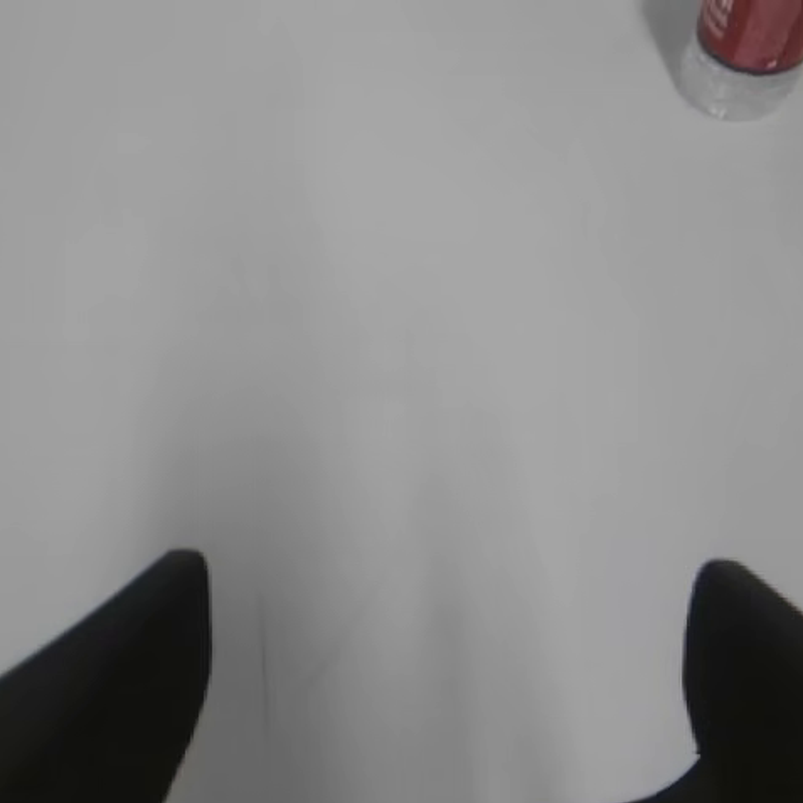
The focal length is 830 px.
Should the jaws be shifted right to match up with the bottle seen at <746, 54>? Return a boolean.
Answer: True
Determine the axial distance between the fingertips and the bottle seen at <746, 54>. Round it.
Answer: Roughly 34 centimeters.
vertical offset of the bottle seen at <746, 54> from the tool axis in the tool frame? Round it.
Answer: Up by 8 centimeters.
